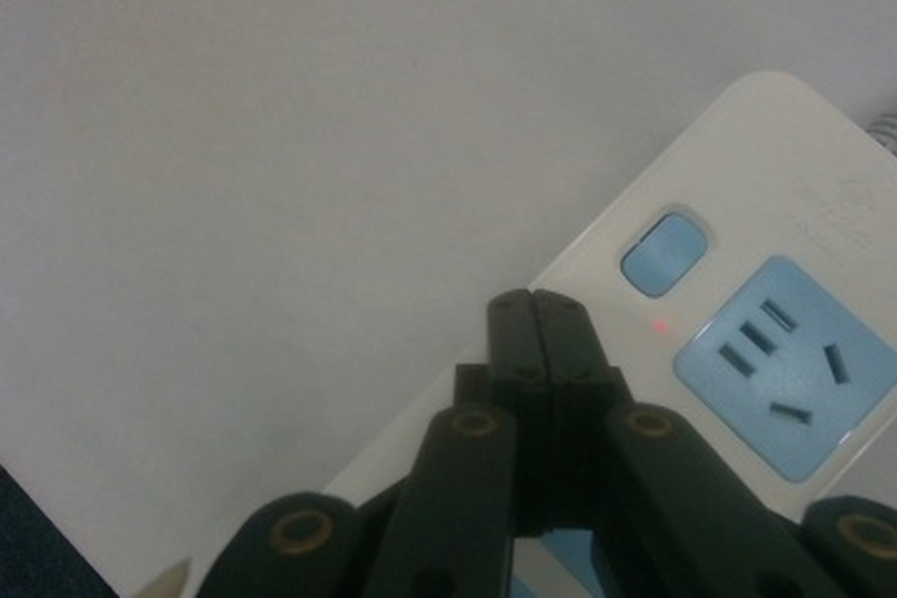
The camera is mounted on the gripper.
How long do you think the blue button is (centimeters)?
1.9 cm
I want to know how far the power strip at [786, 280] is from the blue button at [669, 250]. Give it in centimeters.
2.4 cm
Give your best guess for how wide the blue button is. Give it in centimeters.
1.1 cm
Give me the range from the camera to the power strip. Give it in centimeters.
11.0 cm
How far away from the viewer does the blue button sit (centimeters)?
11.3 cm
